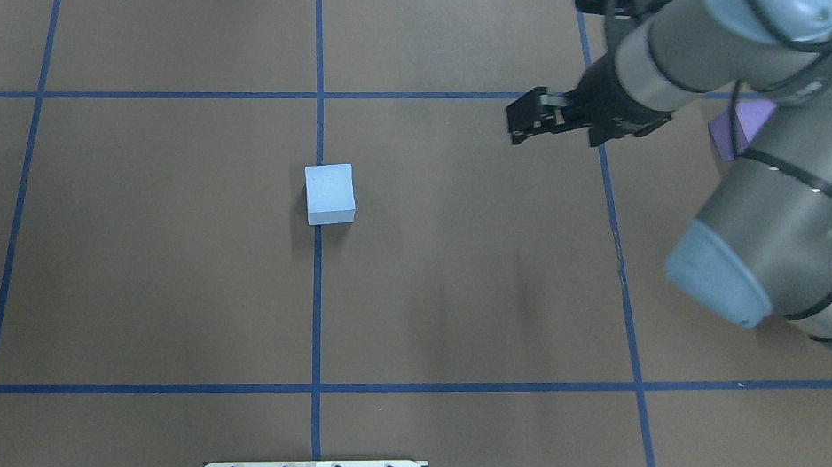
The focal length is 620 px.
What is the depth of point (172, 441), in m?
0.735
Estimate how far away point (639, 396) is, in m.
0.761
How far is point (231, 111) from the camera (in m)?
0.889
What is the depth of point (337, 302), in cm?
79.3
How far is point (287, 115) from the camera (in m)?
0.892
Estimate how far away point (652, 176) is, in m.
0.859
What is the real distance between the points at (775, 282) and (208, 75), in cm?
71.7
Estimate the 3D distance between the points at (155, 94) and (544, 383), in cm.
64.9
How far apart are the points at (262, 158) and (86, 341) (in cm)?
32.3
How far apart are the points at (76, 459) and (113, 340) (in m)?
0.137
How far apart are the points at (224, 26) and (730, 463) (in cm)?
87.4
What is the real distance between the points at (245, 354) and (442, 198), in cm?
33.0
